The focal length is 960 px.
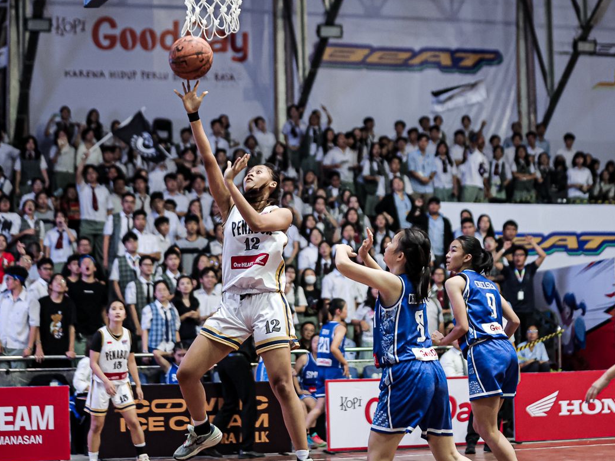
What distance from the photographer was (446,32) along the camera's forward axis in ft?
75.4

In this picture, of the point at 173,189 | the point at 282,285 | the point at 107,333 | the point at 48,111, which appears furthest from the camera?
the point at 48,111

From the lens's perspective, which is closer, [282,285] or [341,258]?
[341,258]

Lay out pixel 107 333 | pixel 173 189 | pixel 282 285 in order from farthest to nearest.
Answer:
pixel 173 189 > pixel 107 333 > pixel 282 285

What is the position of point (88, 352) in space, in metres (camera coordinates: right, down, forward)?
(-2.61, 1.46, 11.45)

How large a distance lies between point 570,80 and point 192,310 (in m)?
14.1

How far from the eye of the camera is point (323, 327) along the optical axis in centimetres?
1283

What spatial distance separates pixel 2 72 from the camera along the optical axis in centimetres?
2001

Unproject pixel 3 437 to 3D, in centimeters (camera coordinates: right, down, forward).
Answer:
(-372, 253, 1175)

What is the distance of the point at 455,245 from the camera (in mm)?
7568

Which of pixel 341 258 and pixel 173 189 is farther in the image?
pixel 173 189

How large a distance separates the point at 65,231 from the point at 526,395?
288 inches

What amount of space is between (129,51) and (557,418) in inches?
484

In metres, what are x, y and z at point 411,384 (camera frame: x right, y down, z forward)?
(0.63, 0.94, 5.82)

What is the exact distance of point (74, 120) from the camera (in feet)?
66.3

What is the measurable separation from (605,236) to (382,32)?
8.01m

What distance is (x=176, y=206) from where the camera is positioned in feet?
53.0

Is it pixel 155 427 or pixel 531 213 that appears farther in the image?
pixel 531 213

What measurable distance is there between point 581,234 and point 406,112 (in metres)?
6.55

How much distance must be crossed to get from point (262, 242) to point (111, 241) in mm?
8823

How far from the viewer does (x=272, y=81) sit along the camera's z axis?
21.7 meters

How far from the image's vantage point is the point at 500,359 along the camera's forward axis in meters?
7.65

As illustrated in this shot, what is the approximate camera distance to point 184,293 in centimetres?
1325
